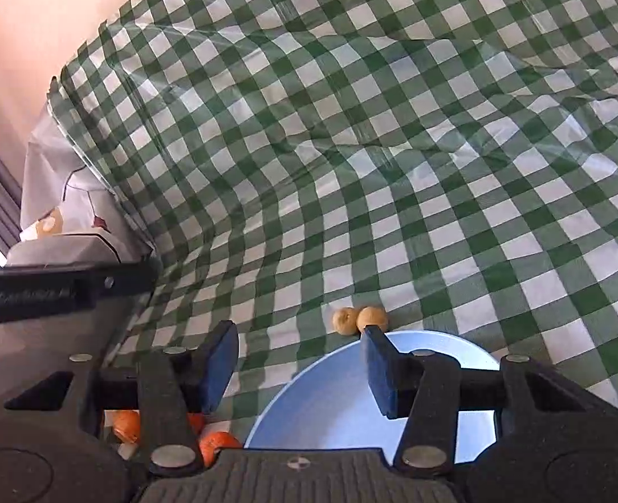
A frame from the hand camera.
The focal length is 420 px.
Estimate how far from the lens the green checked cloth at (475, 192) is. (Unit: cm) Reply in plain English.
Depth: 44.6 cm.

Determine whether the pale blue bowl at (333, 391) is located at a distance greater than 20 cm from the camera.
Yep

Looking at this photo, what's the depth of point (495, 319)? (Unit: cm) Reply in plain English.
Close to 31.5 cm.

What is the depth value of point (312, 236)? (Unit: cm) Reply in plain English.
About 54.4 cm.

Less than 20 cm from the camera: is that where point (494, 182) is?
Nope

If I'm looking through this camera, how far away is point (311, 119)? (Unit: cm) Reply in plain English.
Point (311, 119) sits about 59.3 cm away.

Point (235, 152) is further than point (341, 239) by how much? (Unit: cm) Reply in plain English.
By about 11.8 cm.

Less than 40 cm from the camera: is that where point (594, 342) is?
Yep

